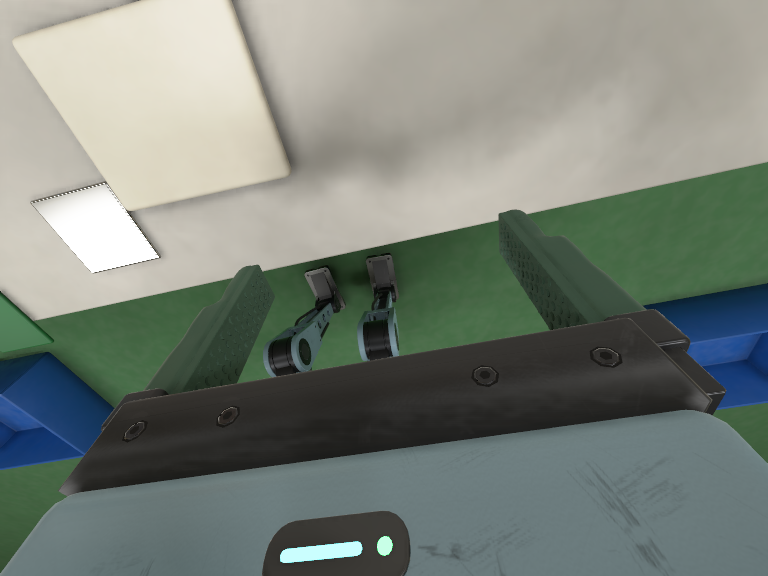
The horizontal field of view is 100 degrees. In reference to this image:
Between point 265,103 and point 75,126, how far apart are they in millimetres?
104

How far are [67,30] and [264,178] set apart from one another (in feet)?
0.34

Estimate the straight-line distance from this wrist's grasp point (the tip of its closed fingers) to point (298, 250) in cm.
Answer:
10.0

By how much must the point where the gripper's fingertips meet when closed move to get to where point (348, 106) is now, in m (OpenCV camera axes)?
(-0.017, -0.088, 0.029)

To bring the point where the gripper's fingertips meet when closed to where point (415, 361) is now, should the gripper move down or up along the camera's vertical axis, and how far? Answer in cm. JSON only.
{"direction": "down", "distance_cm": 2.9}

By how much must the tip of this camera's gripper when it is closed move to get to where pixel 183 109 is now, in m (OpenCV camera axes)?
(-0.104, -0.081, 0.020)

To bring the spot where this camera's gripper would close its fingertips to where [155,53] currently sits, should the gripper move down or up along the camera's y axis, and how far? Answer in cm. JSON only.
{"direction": "up", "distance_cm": 10.0}

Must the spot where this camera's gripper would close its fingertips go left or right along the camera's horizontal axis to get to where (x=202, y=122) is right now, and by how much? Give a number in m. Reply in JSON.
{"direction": "left", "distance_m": 0.096}

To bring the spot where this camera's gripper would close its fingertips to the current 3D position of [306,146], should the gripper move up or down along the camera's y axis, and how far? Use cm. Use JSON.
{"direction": "up", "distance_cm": 7.0}

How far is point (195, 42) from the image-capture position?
0.16 meters

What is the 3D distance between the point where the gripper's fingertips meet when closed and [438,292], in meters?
1.11

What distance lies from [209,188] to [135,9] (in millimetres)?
83

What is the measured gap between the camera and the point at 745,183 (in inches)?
40.25

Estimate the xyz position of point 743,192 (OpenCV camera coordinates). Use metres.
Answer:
(1.156, -0.307, 1.039)

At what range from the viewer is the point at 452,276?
3.932 feet

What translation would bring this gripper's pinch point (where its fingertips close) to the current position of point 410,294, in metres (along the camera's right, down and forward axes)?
(0.104, 0.039, 1.089)

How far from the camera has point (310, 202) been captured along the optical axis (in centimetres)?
21.2

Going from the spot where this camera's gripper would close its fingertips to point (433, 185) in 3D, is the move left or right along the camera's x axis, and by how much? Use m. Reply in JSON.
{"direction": "right", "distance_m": 0.034}

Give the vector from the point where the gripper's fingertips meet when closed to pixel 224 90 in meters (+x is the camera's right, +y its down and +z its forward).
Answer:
(-0.080, -0.088, 0.015)

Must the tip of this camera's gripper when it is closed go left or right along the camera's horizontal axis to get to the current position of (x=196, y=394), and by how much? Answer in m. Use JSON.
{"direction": "left", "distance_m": 0.039}
